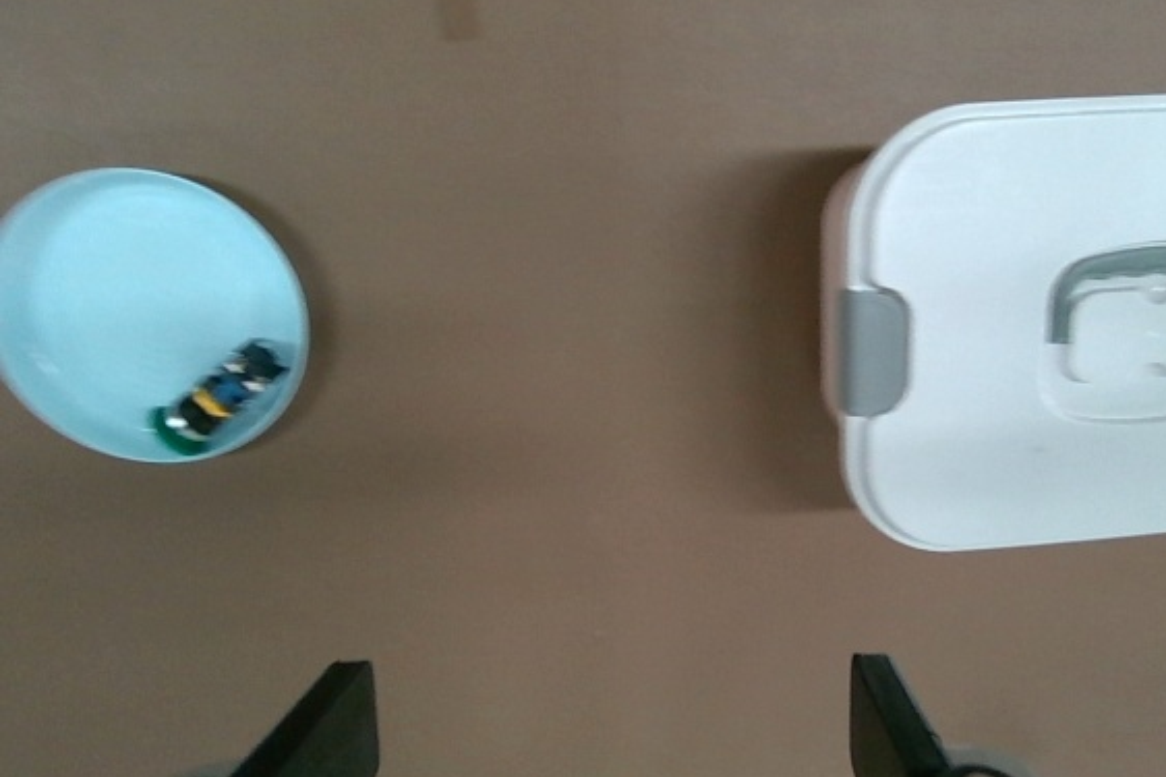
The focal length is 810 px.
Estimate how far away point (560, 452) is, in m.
0.56
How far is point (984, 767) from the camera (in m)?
0.11
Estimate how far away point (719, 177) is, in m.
0.53
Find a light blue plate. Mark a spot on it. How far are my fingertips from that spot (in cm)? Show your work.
Where the fingertips would meet: pixel (618, 671), depth ≈ 16.4 cm
Light blue plate: pixel (139, 276), depth ≈ 50.6 cm
Forward = object depth - fingertip depth = 50.6 - 16.4 = 34.2 cm
Right of the fingertips ≈ -32.6 cm
Down from the fingertips ≈ -12.0 cm
Distance = √(forward² + right² + down²) = √(34.2² + (-32.6)² + (-12.0)²) = 48.7 cm
